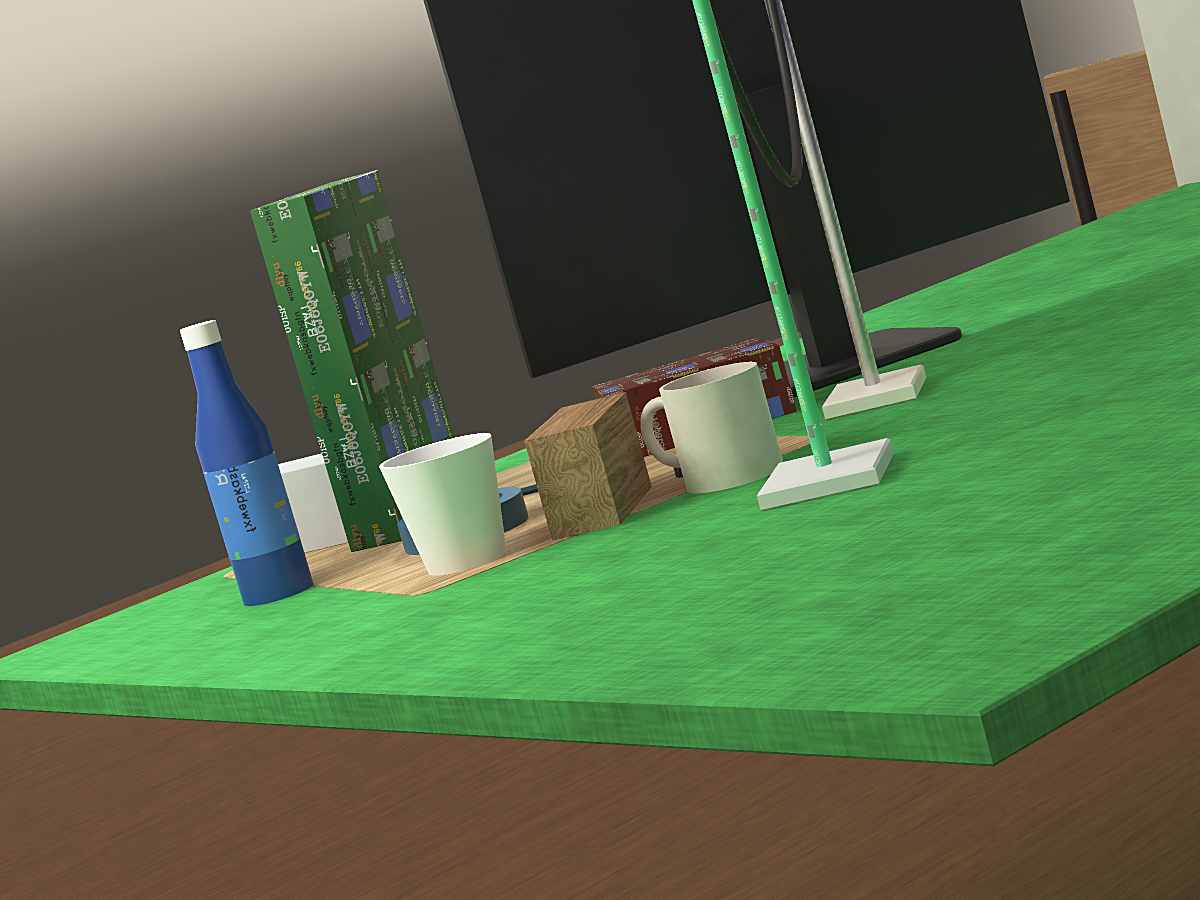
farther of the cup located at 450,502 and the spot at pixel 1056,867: spot at pixel 1056,867
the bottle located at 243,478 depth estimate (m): 2.1
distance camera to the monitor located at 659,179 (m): 2.4
